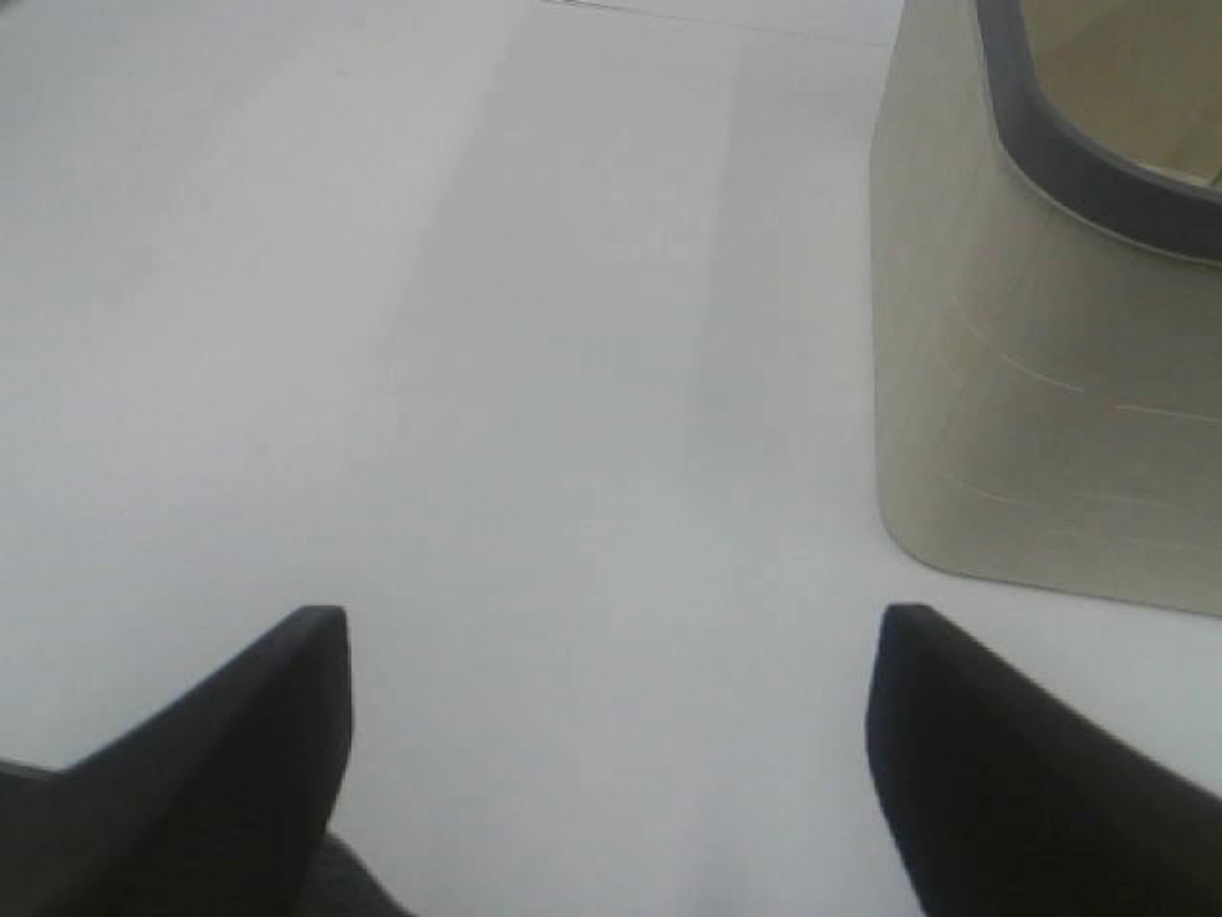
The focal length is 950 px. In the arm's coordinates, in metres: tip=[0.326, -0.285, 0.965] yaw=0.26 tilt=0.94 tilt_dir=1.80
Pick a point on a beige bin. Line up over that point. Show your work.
Beige bin: at (1030, 381)
Spot straight below the gripper: (558, 904)
Gap right in the picture ≈ 0.142 m
Gap up in the picture ≈ 0.136 m
Picture right, in the arm's axes = (cos(yaw), sin(yaw)) = (cos(0.26), sin(0.26)) = (0.966, 0.257)
Picture up, in the arm's axes = (-sin(yaw), cos(yaw)) = (-0.257, 0.966)
Move = gap right * picture right + gap up * picture up = 0.142 * (0.966, 0.257) + 0.136 * (-0.257, 0.966) = (0.102, 0.168) m
Target = tip + move = (0.326, -0.285) + (0.102, 0.168) = (0.428, -0.117) m
Length of the move = sqrt(0.102^2 + 0.168^2) = 0.197 m
Lined up already (within 0.02 m)? 0.197 >= 0.02, so no
